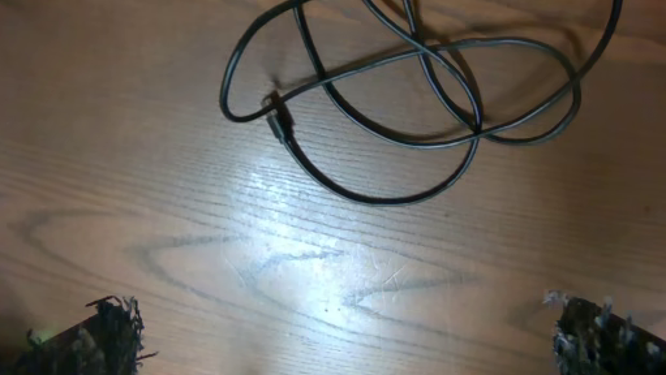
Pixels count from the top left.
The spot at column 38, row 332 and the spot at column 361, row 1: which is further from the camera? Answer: Between the spot at column 38, row 332 and the spot at column 361, row 1, the greater distance from the camera belongs to the spot at column 38, row 332.
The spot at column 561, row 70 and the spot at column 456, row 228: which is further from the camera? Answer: Between the spot at column 561, row 70 and the spot at column 456, row 228, the greater distance from the camera belongs to the spot at column 456, row 228.
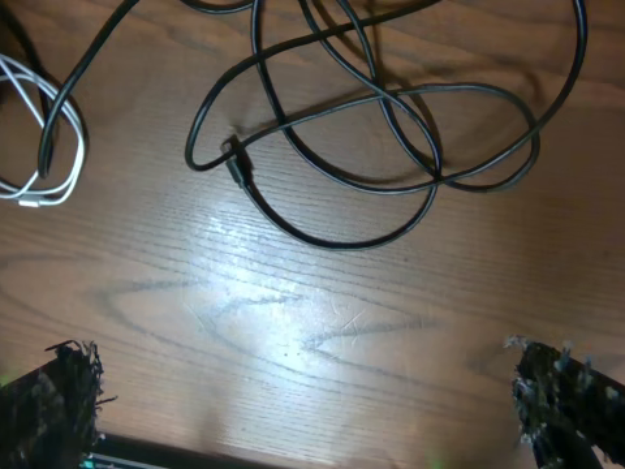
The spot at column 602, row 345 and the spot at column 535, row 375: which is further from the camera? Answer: Between the spot at column 602, row 345 and the spot at column 535, row 375, the greater distance from the camera belongs to the spot at column 602, row 345.
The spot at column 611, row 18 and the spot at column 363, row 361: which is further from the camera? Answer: Between the spot at column 611, row 18 and the spot at column 363, row 361, the greater distance from the camera belongs to the spot at column 363, row 361.
